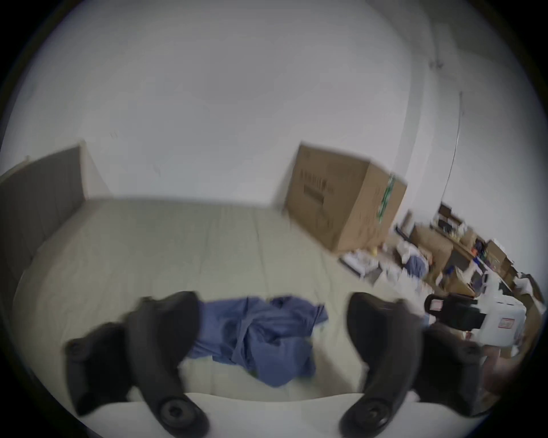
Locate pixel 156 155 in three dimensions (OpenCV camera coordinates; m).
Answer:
(-0.702, -0.383, 0.755)

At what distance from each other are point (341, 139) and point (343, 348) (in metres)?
1.453

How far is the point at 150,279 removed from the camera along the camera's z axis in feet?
1.271

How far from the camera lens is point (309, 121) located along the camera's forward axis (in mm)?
1049

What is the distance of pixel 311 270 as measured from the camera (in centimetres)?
67.2

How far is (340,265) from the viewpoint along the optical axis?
0.754 m

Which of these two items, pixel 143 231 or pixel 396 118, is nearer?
pixel 143 231

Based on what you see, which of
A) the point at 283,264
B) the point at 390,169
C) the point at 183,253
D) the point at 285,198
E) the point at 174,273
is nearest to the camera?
the point at 174,273

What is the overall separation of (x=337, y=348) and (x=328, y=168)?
0.828 meters

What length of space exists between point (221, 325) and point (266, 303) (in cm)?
14.6

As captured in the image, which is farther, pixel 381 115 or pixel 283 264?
pixel 381 115

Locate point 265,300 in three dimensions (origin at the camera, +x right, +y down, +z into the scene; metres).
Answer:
(-0.029, 0.251, 0.463)

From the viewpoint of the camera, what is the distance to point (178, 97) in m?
0.646

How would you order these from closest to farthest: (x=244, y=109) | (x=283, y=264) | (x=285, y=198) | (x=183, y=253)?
(x=183, y=253)
(x=283, y=264)
(x=244, y=109)
(x=285, y=198)

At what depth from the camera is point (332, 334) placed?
386 millimetres

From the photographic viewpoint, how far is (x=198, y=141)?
32.77 inches

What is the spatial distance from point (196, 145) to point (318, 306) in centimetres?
102.2

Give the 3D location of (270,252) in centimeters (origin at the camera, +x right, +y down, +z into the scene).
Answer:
(-1.9, 14.9, 72.0)

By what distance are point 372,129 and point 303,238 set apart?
141.2 centimetres

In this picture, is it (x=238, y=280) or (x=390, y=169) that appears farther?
(x=390, y=169)

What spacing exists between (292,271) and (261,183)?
710 mm

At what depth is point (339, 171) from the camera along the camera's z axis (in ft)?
2.535

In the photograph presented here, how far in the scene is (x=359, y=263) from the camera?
792 millimetres
